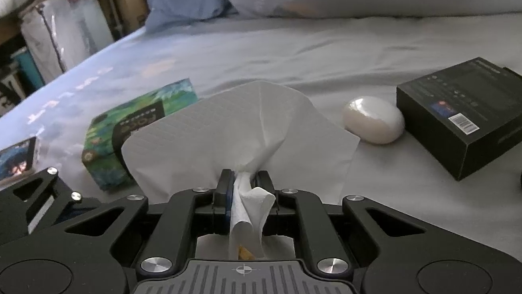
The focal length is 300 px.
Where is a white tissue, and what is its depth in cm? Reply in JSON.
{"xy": [258, 125], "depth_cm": 14.0}
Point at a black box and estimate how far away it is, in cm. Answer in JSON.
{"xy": [471, 111], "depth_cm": 18.1}
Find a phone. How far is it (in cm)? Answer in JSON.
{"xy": [5, 167], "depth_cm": 35.4}
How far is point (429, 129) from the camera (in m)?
0.202
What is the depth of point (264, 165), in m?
0.136
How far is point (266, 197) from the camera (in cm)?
9.9
